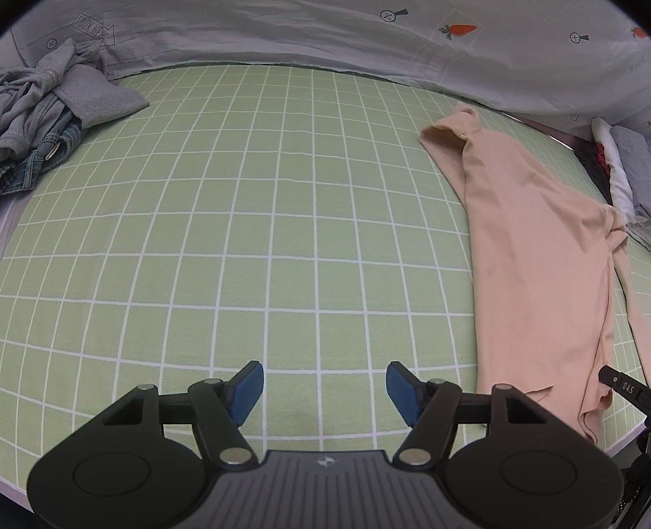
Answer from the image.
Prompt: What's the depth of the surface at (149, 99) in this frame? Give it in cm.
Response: 34.2

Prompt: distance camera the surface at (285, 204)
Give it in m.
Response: 0.276

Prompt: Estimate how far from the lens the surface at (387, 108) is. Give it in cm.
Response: 40.1

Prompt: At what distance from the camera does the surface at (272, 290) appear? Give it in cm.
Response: 23.5

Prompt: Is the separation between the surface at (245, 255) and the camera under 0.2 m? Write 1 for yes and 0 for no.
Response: 0

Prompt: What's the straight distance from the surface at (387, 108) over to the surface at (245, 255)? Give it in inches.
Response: 13.5

